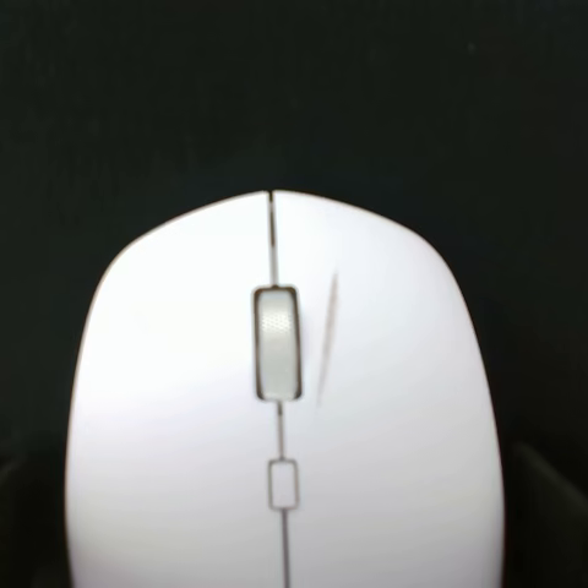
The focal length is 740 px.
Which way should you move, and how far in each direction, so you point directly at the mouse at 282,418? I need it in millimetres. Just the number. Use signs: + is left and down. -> -2, -21
